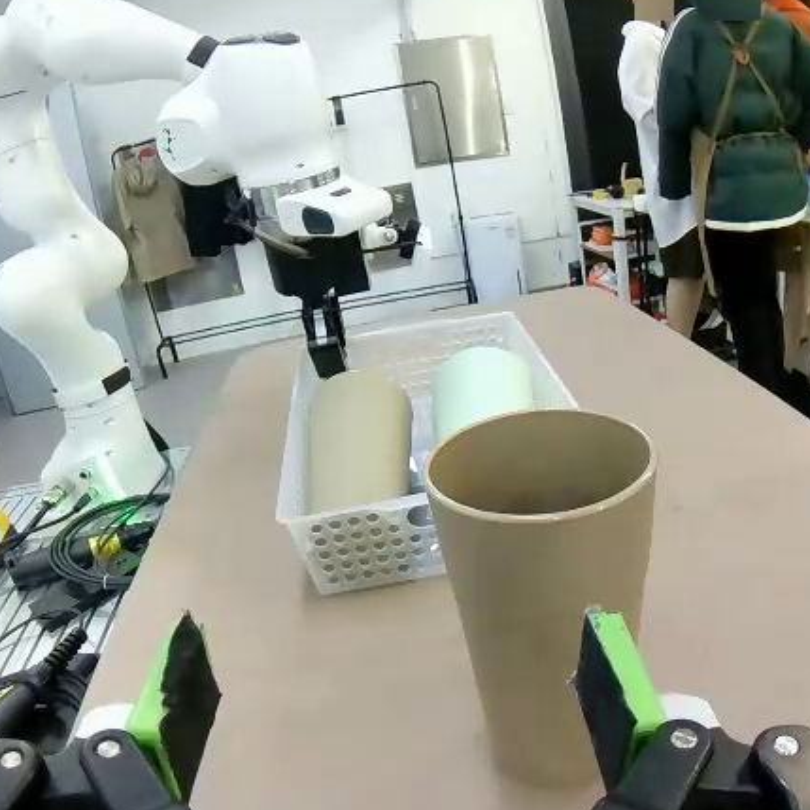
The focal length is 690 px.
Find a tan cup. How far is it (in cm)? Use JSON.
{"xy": [357, 438], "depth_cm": 46.7}
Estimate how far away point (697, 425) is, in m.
0.569
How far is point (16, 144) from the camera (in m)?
0.746
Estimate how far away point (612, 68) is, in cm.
377.2
